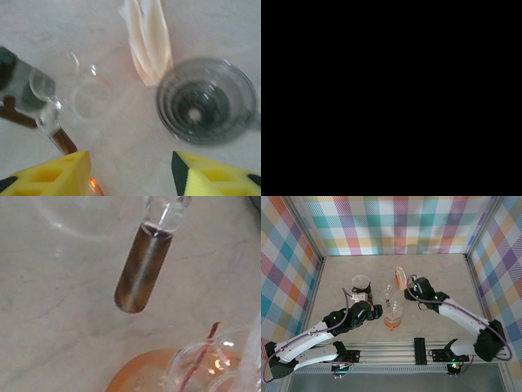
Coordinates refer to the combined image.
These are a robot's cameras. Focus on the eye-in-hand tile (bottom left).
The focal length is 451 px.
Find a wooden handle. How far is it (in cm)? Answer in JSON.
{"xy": [143, 266], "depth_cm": 26.3}
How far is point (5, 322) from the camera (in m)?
0.294
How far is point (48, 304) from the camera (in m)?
0.308
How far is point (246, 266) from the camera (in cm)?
37.6
